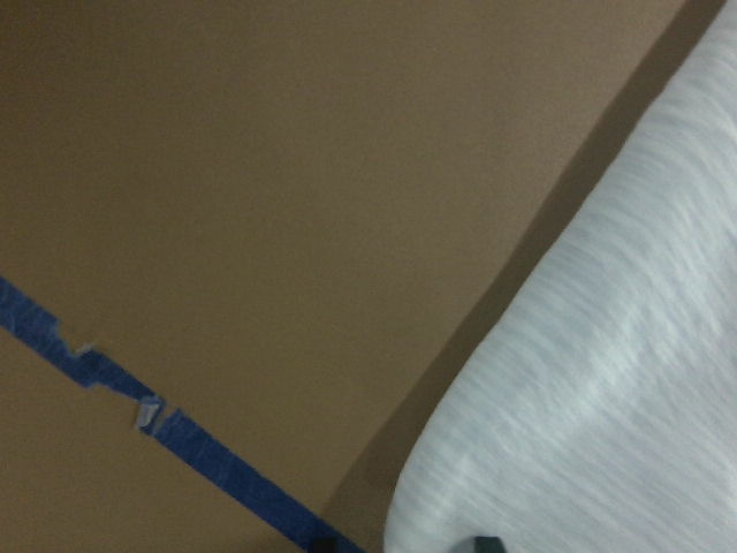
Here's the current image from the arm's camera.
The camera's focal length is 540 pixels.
Check whether the distance from the camera to the point at 587,125 is below 22 cm.
A. No
B. Yes
Answer:
B
So is the point at 424,452 further from the camera than 26 cm, would you say?
A. No
B. Yes
Answer:
A
what is distance of the point at 605,182 to the camera
A. 171.6 cm
B. 35.5 cm
C. 16.1 cm
D. 78.0 cm
Answer:
C
If I drew a straight line from the point at 633,182 to the point at 587,125, how long would it be?
A. 6.6 cm
B. 3.8 cm
C. 2.2 cm
Answer:
C
camera to the point at 720,216 distance pls
A. 15.7 cm
B. 7.7 cm
Answer:
A
depth of the point at 154,127
A. 24.9 cm
B. 14.0 cm
Answer:
B
